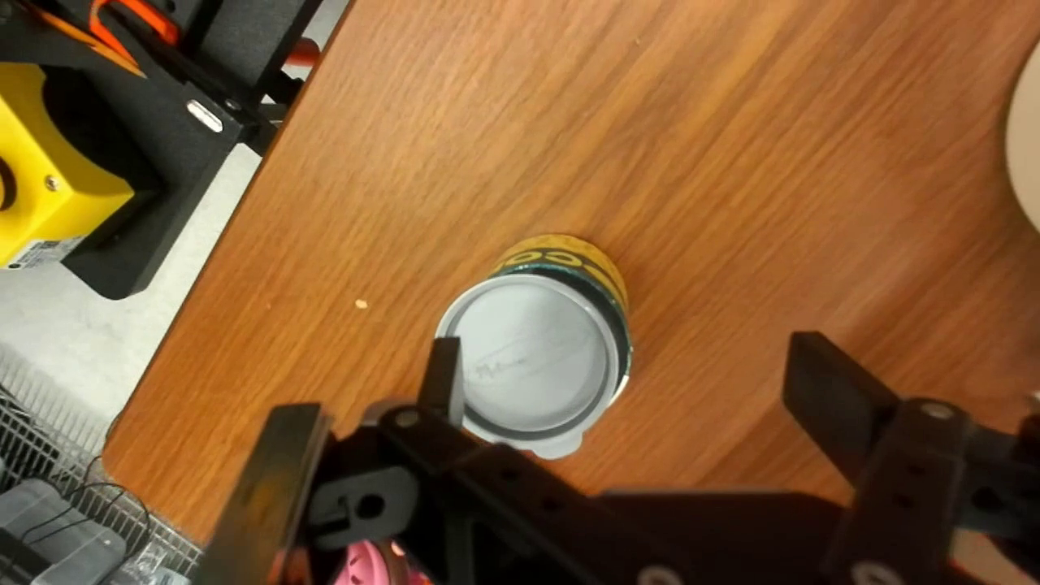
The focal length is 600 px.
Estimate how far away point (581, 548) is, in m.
0.075
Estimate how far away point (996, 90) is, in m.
0.216
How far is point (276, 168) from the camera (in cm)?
27.2
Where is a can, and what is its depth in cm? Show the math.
Location: (539, 319)
Endpoints: (470, 289), (612, 402)
Size in the image = sqrt((612 - 470)^2 + (402 - 289)^2) = 181 px
Actual size: about 6.5 cm
Distance from the camera = focal length * actual size / size in the image = 600 * 6.5 / 181 = 21.5 cm
